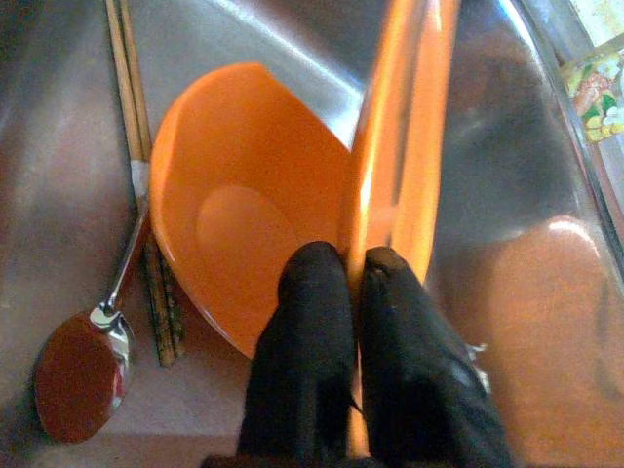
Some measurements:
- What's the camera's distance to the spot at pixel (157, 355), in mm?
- 183 millimeters
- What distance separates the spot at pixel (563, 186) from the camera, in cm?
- 29.2 centimeters
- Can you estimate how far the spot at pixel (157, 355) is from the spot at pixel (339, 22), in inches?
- 10.6 inches
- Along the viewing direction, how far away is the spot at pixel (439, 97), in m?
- 0.190 meters
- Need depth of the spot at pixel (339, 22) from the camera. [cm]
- 30.3 centimeters
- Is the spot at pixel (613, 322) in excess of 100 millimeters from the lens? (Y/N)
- Y
